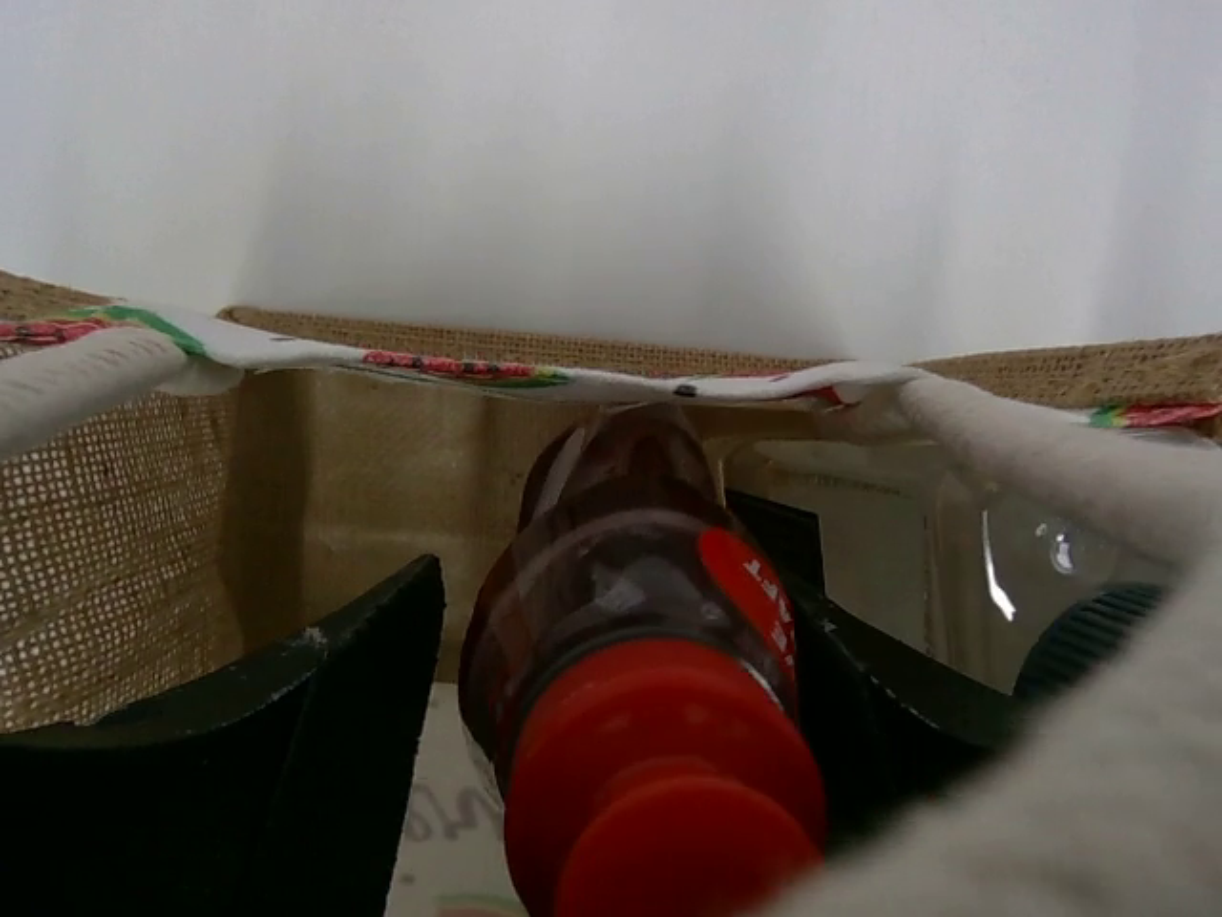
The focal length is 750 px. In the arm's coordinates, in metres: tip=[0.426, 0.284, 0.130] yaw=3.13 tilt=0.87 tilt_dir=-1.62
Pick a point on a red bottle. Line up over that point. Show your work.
Red bottle: at (631, 612)
Going straight down, the gripper lands at: (592, 566)
Error right in the image ≈ 0.003 m
Error up in the image ≈ 0.002 m
Image right, in the arm's axes = (cos(yaw), sin(yaw)) = (cos(3.13), sin(3.13)) = (-1.000, 0.012)
Image up, in the arm's axes = (-sin(yaw), cos(yaw)) = (-0.012, -1.000)
Move = error right * image right + error up * image up = 0.003 * (-1.000, 0.012) + 0.002 * (-0.012, -1.000) = (-0.003, -0.002) m
Goal = tip + move = (0.426, 0.284) + (-0.003, -0.002) = (0.423, 0.282) m
Length of the move = sqrt((-0.003)^2 + (-0.002)^2) = 0.004 m
Lined up before moving (within 0.02 m)? 0.004 < 0.02, so yes
